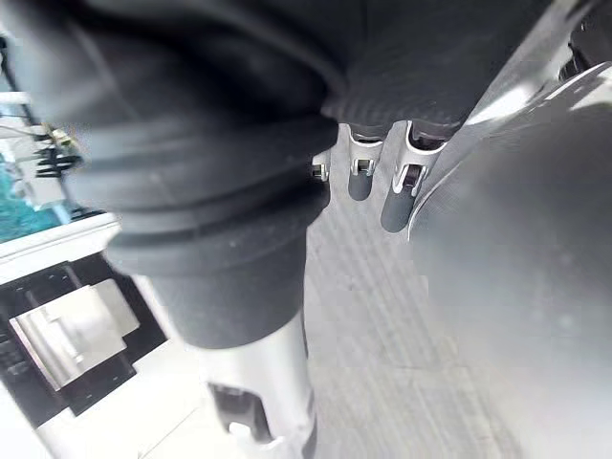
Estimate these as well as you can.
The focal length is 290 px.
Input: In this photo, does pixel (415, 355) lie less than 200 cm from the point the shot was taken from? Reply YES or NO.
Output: YES.
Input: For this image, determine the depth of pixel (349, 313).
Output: Pixel (349, 313) sits about 82.7 cm away.
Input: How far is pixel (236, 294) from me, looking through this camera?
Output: That's 6.2 cm.
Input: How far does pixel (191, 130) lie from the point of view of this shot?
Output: Pixel (191, 130) sits about 4.7 cm away.
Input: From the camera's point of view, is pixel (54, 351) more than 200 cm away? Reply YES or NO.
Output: NO.
